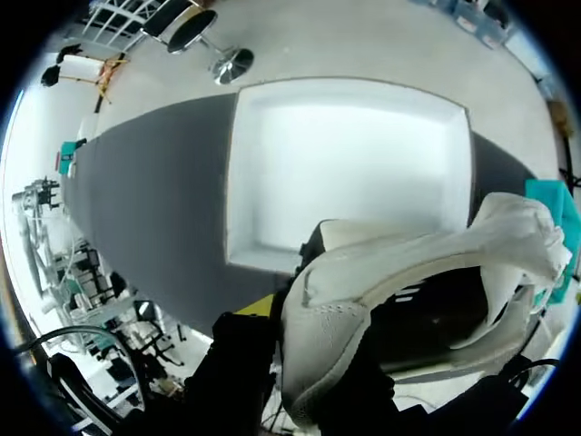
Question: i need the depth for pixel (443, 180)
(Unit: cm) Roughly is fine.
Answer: About 27 cm.

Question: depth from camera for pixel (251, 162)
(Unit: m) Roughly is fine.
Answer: Roughly 0.36 m from the viewpoint.

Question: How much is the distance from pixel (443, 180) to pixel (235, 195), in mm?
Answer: I'd say 400 mm.

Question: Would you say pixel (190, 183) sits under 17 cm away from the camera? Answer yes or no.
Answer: No

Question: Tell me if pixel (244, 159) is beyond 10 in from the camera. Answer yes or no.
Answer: Yes

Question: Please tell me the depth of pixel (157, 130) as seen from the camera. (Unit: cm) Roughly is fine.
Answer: Roughly 42 cm from the viewpoint.

